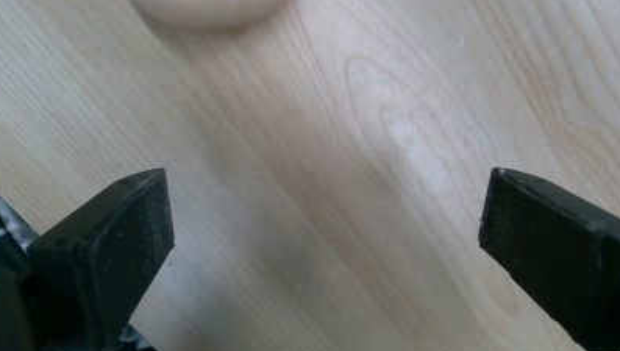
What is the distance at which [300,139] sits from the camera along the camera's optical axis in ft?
0.402

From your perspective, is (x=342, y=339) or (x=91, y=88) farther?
(x=342, y=339)

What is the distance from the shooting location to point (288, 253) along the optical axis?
13.0cm

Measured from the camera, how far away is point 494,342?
143mm

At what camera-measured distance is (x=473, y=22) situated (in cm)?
11.8

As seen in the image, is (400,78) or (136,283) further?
(400,78)

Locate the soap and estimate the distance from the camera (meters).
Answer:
(210, 2), 0.103 meters

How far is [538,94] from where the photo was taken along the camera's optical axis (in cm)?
12.4

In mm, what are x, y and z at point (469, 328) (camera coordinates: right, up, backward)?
(66, -63, -141)

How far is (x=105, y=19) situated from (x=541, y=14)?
0.148 meters

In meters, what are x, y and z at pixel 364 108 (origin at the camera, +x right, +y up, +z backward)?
(0.020, 0.024, -0.122)

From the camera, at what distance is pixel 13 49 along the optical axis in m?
0.109

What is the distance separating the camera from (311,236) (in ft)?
0.425

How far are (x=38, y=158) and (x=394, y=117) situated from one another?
12.6 centimetres

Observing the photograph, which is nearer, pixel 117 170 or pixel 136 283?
pixel 136 283

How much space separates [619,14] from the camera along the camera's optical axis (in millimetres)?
119

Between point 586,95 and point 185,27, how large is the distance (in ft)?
0.476

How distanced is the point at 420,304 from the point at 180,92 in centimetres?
12.2
